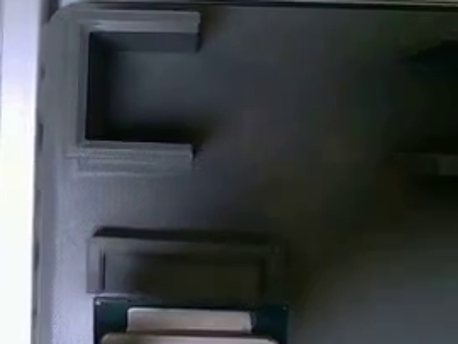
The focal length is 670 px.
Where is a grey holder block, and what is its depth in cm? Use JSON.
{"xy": [184, 266], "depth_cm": 19.3}
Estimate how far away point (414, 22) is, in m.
0.19
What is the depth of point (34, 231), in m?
0.21
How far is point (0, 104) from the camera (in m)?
0.21
